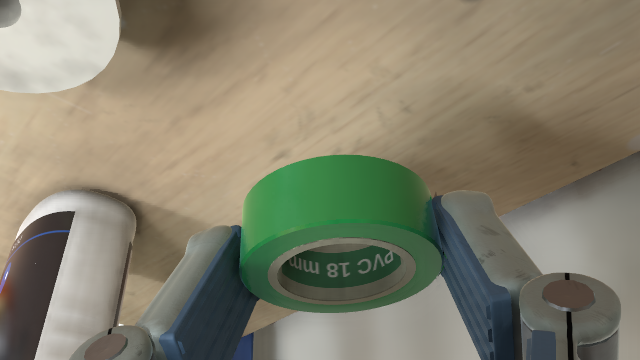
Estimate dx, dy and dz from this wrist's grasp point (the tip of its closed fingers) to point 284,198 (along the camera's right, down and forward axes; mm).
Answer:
(-13, -18, -12)

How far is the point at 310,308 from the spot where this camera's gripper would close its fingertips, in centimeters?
2.3

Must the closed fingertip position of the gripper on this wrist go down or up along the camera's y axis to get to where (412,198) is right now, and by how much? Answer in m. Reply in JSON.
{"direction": "up", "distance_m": 0.018}

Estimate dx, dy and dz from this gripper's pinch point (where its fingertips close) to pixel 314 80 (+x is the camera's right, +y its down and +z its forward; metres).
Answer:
(-0.007, -0.054, 0.046)

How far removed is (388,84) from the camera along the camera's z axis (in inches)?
6.86

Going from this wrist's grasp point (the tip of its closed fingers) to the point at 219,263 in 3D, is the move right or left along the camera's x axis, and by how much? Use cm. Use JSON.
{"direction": "left", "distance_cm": 2.8}

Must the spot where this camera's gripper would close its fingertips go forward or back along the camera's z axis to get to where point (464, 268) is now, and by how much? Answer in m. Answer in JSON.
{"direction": "back", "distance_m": 0.024}

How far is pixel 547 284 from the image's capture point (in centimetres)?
8.7

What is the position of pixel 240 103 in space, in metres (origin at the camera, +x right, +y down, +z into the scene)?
(-0.027, -0.026, 0.178)

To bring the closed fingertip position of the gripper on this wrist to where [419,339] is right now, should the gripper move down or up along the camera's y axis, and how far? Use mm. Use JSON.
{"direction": "down", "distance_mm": 65}

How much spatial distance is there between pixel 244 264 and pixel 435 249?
0.143 feet

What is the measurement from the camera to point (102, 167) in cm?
20.3

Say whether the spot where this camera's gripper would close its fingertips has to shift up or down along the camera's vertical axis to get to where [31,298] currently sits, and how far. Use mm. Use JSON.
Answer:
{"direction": "down", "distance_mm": 20}

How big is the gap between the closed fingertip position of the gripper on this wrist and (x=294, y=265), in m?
0.018

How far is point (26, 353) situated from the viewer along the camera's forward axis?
17.0 cm

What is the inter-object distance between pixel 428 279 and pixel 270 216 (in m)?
0.045

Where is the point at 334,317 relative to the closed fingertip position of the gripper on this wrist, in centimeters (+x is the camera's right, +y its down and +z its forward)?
(0.4, 6.8, 21.4)

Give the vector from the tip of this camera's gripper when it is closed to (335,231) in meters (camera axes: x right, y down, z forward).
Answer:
(-0.002, -0.011, -0.016)

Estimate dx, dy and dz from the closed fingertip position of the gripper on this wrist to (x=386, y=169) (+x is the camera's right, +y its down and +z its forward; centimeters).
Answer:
(1.0, -2.4, -0.9)

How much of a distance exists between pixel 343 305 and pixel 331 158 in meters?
0.047
